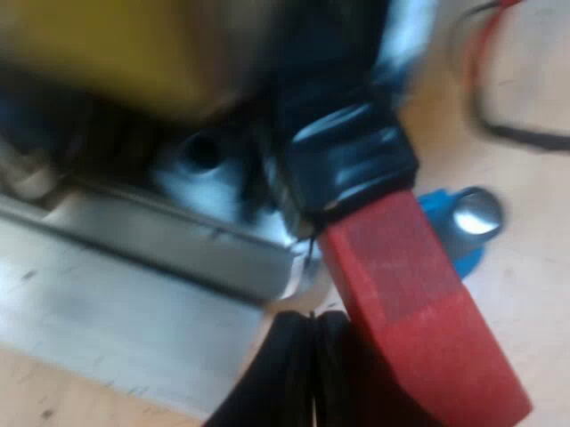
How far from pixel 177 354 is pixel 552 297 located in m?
0.197

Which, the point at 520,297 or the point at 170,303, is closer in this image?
the point at 170,303

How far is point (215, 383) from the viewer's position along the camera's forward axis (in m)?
0.236

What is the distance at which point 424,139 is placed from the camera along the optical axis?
1.018ft

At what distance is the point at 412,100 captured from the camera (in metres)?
0.315

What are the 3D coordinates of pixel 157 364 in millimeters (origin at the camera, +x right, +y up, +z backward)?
(-59, -60, -238)

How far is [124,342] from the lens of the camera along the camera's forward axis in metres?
0.239

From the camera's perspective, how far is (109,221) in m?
0.249

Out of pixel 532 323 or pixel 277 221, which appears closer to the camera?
pixel 277 221

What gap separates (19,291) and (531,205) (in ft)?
0.866

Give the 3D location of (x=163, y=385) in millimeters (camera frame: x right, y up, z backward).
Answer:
(-56, -69, -236)

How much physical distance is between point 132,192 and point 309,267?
0.088 meters

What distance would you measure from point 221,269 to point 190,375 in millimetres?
48

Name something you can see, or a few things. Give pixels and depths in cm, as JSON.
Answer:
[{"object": "table", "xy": [534, 294], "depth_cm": 29.1}, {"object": "blue tamper", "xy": [463, 231], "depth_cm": 23.7}, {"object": "holder", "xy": [200, 160], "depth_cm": 25.1}]

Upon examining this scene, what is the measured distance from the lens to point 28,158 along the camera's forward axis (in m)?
0.207

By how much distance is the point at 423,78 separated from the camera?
318 millimetres

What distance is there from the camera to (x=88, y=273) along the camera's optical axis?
0.245m
